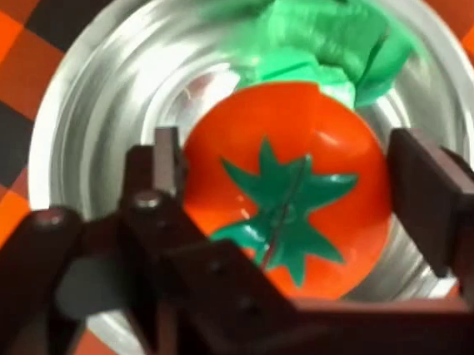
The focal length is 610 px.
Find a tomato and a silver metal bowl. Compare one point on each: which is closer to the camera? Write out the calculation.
Tomato: at (286, 183), depth ≈ 15.2 cm
Silver metal bowl: at (149, 66), depth ≈ 29.9 cm
Compare the depths: 15.2 < 29.9
Closer to the camera: tomato
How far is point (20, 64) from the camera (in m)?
0.33
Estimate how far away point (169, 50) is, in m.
0.30
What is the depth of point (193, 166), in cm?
15.8
